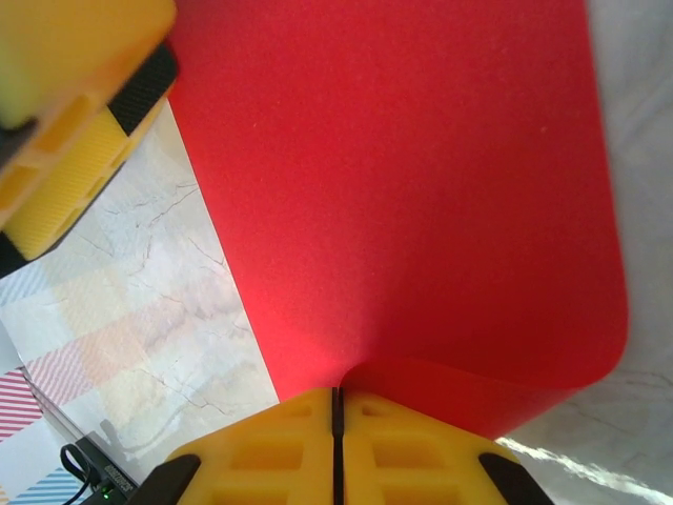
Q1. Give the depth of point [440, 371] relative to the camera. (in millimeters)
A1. Estimated at 86 millimeters.

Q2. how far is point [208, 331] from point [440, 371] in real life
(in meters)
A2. They're about 0.093 meters apart.

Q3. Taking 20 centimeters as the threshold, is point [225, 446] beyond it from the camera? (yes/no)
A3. no

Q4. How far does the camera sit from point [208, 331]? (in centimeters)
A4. It's roughly 15.0 centimeters from the lens.

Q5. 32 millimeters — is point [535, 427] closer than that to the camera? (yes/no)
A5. no

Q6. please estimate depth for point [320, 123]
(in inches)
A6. About 3.3 inches.

